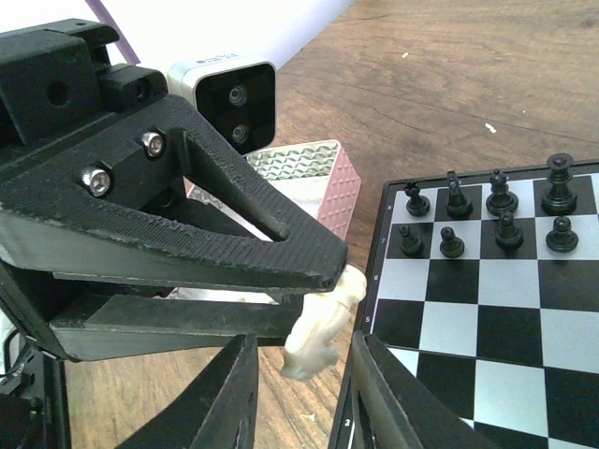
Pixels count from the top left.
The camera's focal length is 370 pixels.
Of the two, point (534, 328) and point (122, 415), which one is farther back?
point (122, 415)
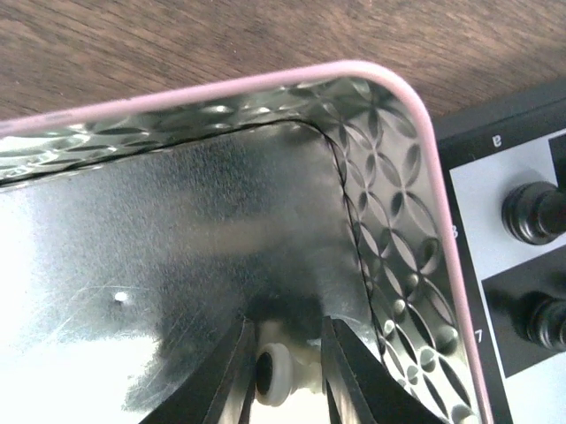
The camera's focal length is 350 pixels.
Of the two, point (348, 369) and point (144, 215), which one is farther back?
point (144, 215)
